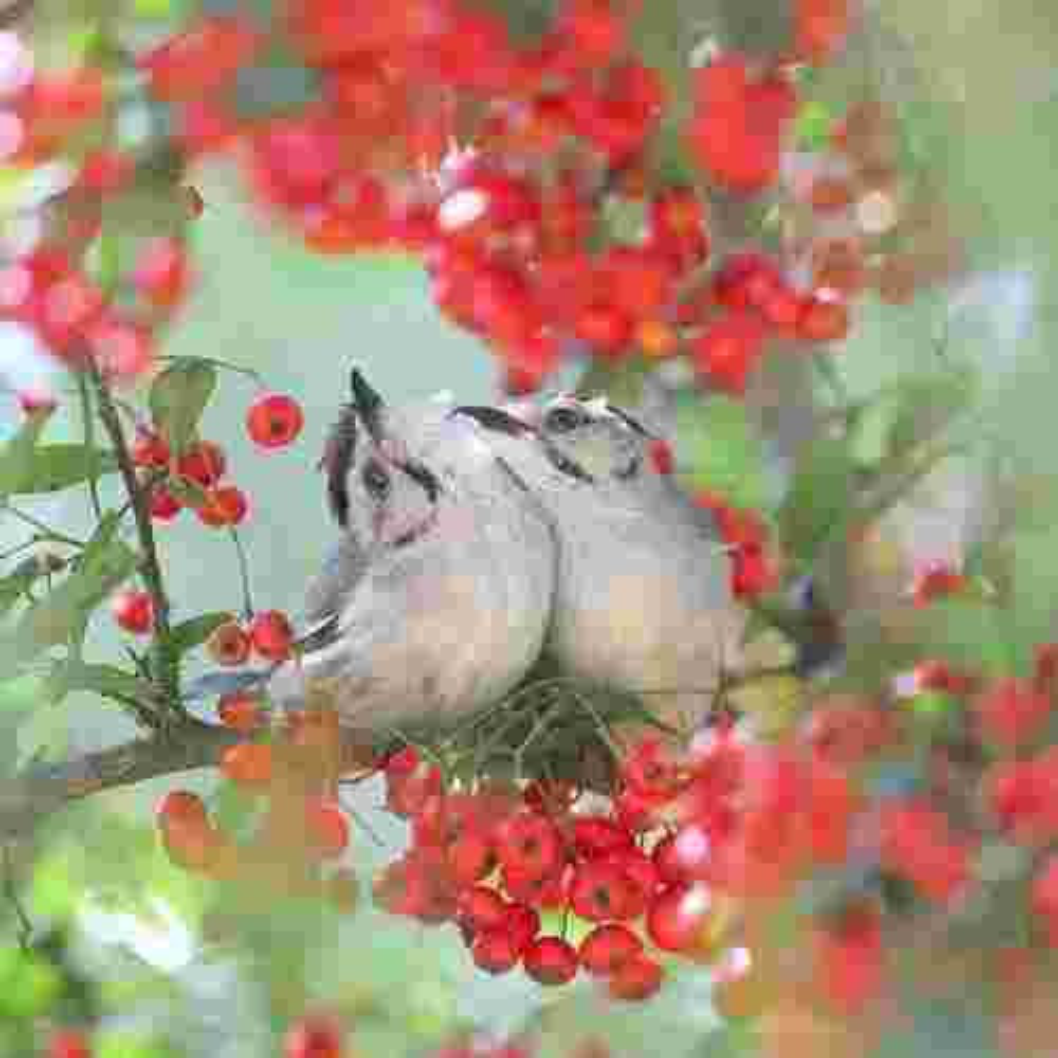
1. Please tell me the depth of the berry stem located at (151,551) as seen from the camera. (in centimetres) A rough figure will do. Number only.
47
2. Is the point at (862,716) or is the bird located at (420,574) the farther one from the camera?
bird located at (420,574)
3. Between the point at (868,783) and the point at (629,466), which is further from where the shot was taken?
point at (629,466)
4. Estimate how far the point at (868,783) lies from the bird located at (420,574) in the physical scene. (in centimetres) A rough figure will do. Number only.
23
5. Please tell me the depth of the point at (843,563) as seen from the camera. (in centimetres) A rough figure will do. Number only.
35
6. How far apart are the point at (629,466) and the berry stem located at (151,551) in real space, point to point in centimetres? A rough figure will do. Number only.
13
